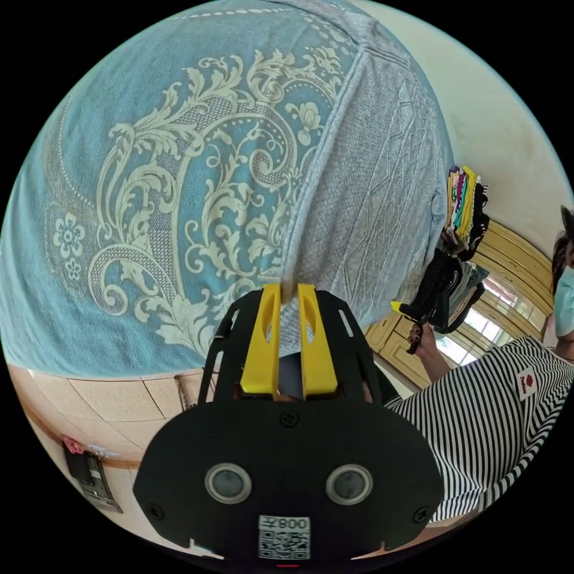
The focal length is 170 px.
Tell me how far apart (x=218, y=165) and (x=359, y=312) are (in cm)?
32.6

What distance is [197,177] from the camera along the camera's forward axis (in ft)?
0.304

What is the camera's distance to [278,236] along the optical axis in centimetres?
15.7

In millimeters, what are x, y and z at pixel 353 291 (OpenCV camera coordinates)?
(109, -2, 274)

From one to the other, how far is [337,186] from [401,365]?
5.869 ft

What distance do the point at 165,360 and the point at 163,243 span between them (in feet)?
0.402

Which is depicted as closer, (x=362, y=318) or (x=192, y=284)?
(x=192, y=284)

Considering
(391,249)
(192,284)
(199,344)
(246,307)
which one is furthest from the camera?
(391,249)

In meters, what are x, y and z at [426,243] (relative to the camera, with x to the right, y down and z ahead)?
(0.510, -0.180, 0.481)

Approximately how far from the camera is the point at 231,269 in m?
0.145

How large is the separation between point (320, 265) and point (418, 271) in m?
0.603

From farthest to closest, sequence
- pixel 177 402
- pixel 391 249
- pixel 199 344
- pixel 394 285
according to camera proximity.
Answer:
1. pixel 177 402
2. pixel 394 285
3. pixel 391 249
4. pixel 199 344

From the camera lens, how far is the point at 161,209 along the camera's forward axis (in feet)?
0.292

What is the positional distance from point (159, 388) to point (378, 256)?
1149 millimetres

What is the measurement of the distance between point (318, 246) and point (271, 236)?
0.201 feet

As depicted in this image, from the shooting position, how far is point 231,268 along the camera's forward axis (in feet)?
0.471

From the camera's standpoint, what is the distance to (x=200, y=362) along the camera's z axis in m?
0.167

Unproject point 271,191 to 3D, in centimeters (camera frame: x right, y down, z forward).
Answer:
(-1.6, -8.8, 13.0)

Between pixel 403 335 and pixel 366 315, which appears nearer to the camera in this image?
pixel 366 315

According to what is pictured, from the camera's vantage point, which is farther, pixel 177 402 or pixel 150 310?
pixel 177 402

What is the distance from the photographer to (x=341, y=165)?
0.150 metres

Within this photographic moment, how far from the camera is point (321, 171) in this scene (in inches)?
5.54

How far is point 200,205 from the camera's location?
0.104 metres
